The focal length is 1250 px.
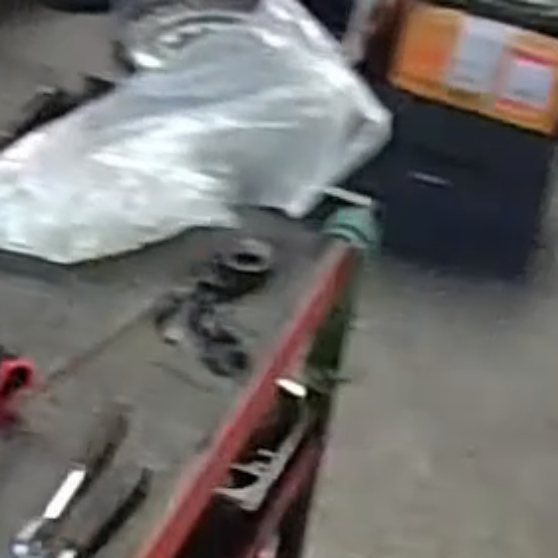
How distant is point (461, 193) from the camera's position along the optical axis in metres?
2.161

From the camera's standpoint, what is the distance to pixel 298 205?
1.105 meters

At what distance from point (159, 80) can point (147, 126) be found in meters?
0.057

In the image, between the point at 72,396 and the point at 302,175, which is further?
the point at 302,175

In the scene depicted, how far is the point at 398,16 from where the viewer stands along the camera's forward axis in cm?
211.3

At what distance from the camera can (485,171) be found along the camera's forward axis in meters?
2.151

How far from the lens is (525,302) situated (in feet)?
6.654

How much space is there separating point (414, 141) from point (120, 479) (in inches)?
53.11

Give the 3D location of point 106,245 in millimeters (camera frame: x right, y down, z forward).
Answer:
(-154, -30, 1102)

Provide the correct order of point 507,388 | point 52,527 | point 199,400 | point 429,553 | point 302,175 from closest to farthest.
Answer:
point 52,527 < point 199,400 < point 302,175 < point 429,553 < point 507,388

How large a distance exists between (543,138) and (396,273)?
1.067 feet

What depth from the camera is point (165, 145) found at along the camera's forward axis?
3.570ft

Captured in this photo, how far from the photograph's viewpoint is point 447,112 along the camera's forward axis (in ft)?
7.006

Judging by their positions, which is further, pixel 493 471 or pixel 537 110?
pixel 537 110

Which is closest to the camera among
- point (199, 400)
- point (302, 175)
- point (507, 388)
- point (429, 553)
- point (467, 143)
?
point (199, 400)

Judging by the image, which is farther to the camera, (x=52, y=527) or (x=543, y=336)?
(x=543, y=336)

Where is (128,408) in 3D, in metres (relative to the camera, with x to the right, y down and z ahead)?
(-0.117, 0.100, 0.956)

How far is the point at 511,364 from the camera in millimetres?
1935

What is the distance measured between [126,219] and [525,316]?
3.465 ft

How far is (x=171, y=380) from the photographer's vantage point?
0.979 meters

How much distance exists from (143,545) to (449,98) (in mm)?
1393

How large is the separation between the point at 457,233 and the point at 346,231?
3.671 ft

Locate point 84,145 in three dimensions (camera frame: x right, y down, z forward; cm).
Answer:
(-17.2, -11.7, 110.0)
